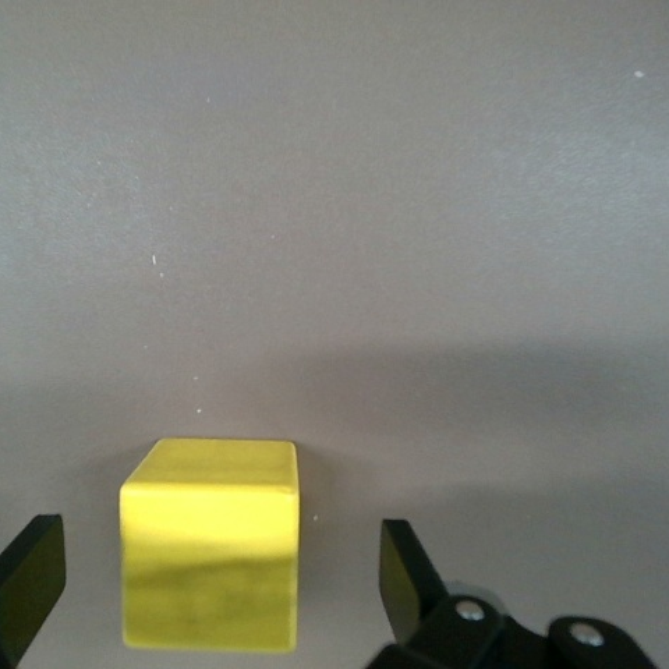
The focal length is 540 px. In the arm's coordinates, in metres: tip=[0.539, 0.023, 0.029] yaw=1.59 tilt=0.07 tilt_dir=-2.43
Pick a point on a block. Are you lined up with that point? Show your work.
Block: at (212, 540)
Spot straight below the gripper: (227, 532)
Error right in the image ≈ -0.002 m
Error up in the image ≈ 0.005 m
Image right, in the arm's axes = (cos(yaw), sin(yaw)) = (cos(1.59), sin(1.59)) = (-0.019, 1.000)
Image up, in the arm's axes = (-sin(yaw), cos(yaw)) = (-1.000, -0.019)
Move = error right × image right + error up × image up = -0.002 × (-0.019, 1.000) + 0.005 × (-1.000, -0.019) = (-0.005, -0.002) m
New position = tip + move = (0.539, 0.023) + (-0.005, -0.002) = (0.534, 0.021) m
Distance to move = √((-0.005)² + (-0.002)²) = 0.005 m
Lined up (within 0.02 m)? 0.005 < 0.02, so yes
